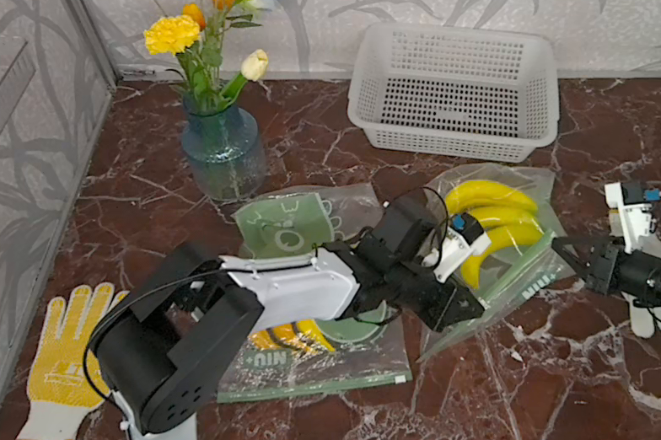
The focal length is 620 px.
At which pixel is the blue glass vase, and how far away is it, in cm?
(223, 149), 96.6 cm
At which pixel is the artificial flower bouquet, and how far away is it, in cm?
(204, 88), 94.8 cm
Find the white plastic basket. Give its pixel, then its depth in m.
(458, 99), 1.192 m
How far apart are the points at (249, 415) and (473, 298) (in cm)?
33.9
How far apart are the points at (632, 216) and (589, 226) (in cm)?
23.9
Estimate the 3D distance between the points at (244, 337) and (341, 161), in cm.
62.1
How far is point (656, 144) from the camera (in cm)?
112.7
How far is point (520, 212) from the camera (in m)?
1.000
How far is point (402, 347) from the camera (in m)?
0.883
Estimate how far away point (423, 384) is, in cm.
86.0
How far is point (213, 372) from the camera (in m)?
0.495
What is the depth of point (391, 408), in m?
0.838
